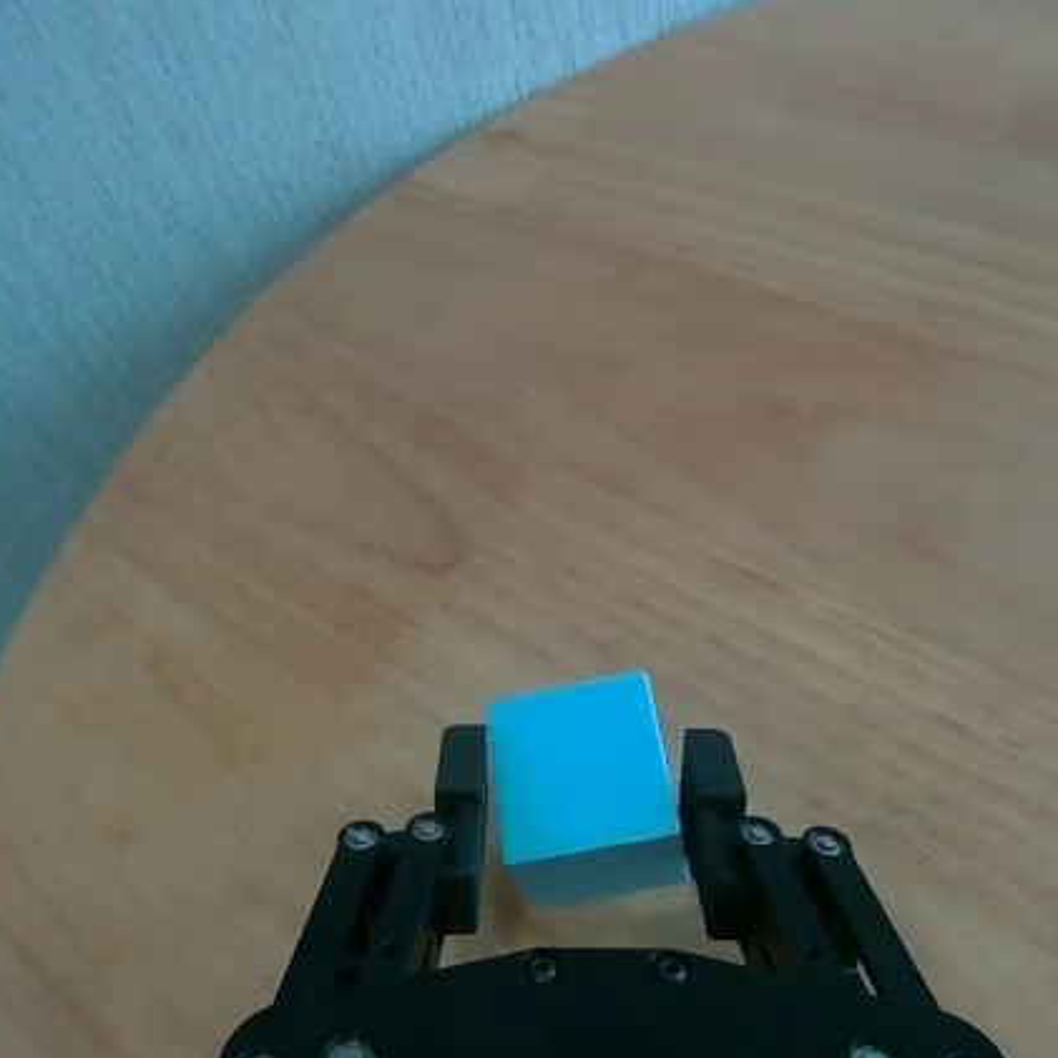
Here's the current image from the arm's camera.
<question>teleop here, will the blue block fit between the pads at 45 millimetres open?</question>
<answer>Yes</answer>
